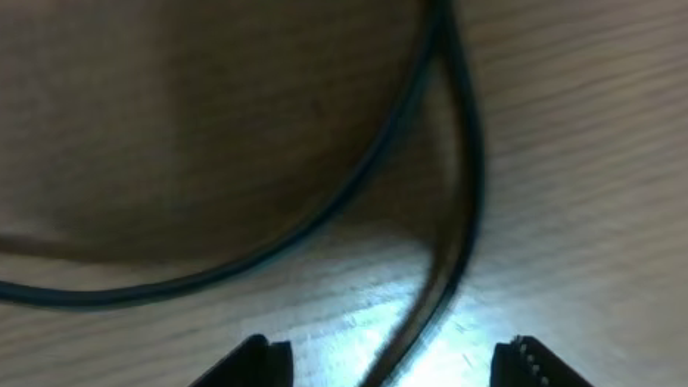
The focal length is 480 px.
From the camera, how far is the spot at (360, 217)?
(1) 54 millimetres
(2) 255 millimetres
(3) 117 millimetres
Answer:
3
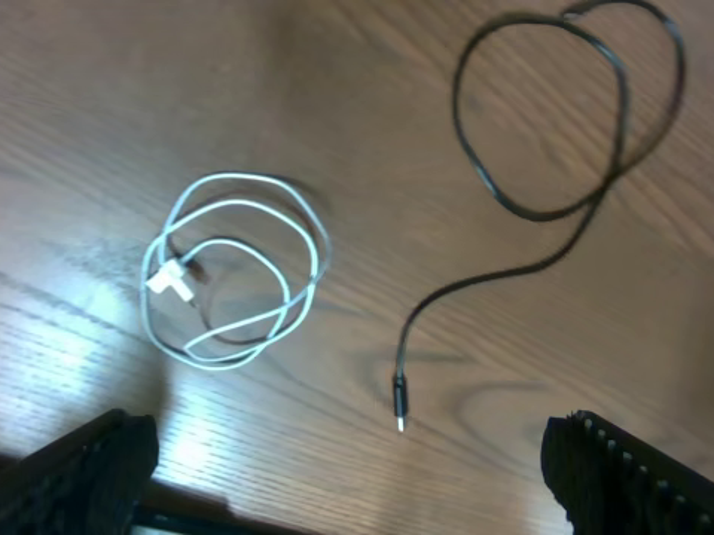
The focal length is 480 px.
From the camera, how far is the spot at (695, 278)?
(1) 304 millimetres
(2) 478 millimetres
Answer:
2
